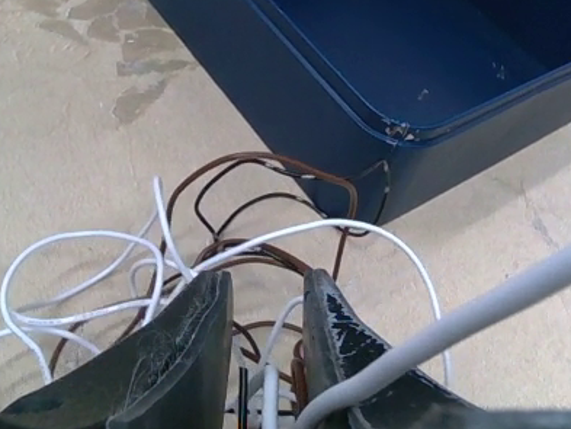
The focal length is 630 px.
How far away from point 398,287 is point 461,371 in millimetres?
38

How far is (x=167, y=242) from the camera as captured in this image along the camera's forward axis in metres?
0.221

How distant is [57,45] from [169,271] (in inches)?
4.87

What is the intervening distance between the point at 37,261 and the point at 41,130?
6.0cm

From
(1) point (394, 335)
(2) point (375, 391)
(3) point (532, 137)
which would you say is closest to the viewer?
(2) point (375, 391)

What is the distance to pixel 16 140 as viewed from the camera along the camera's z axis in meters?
0.243

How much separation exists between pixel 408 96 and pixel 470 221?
7.4 centimetres

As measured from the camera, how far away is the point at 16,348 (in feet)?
0.650

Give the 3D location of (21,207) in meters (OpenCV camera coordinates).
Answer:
(-0.095, -0.003, 0.226)

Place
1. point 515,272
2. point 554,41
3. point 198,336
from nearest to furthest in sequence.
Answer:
point 198,336 → point 515,272 → point 554,41

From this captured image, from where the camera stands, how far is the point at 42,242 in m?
0.219

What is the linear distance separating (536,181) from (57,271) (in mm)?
219

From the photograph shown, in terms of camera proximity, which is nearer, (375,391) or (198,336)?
(375,391)

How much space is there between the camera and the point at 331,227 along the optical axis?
0.831 ft

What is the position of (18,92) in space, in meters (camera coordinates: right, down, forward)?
(-0.110, -0.050, 0.256)

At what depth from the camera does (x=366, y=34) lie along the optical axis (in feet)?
1.093

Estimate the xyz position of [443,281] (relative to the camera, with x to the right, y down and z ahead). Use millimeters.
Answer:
(64, 27, 252)

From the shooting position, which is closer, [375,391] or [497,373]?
[375,391]

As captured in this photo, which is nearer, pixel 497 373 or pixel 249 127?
pixel 497 373

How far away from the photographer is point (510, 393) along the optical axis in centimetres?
22.9

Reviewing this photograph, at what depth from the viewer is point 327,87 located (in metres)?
0.224

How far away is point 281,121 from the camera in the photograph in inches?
10.00

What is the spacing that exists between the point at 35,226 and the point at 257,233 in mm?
81
